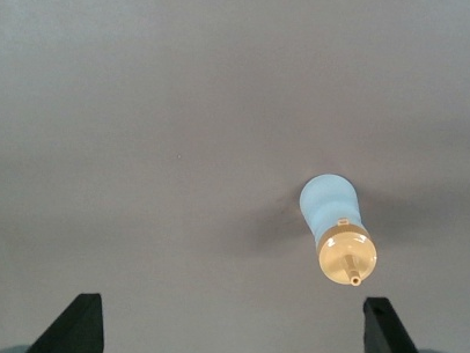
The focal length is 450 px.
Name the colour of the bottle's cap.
Yellowish orange
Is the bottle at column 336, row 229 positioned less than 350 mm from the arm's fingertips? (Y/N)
Y.
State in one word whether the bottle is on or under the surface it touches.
On
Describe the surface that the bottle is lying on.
Plain grey flat surface
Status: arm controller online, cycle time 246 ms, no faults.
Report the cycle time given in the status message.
246 ms
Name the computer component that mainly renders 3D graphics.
The graphics card (GPU)
